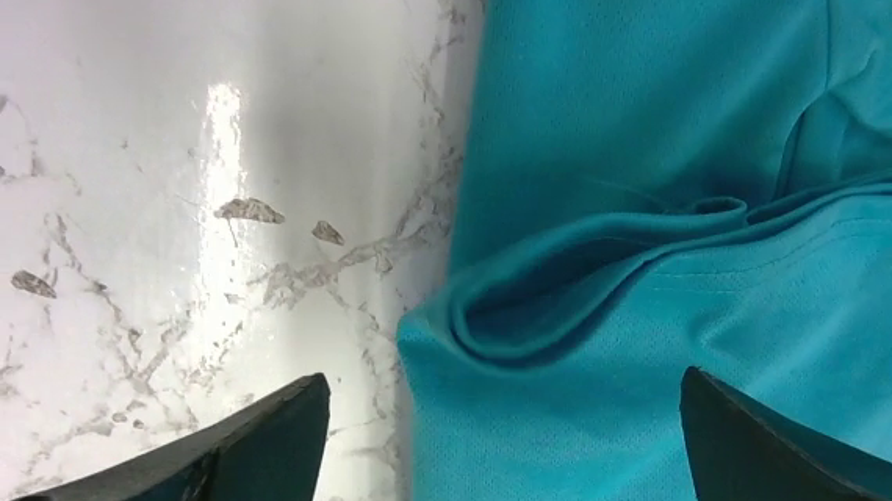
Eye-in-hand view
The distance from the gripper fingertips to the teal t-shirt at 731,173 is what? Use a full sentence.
The teal t-shirt at 731,173 is located 9.3 centimetres from the end effector's fingertips.
